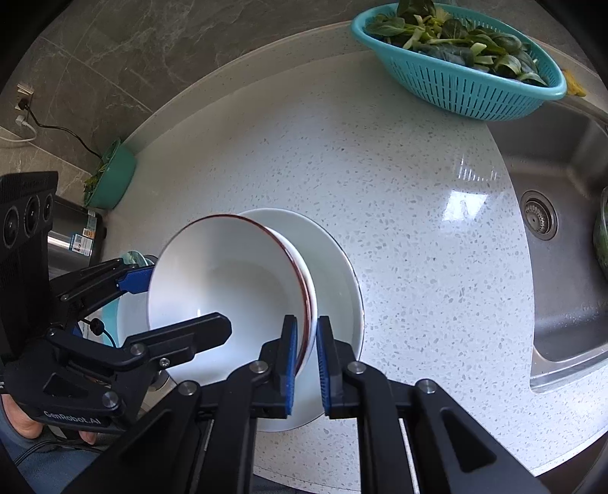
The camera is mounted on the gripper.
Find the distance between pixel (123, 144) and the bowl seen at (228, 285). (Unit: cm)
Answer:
Around 62.6 cm
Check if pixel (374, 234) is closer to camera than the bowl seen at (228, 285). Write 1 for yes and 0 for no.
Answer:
0
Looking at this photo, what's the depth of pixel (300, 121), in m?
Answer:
Around 0.256 m
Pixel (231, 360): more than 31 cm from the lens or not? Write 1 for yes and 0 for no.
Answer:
0
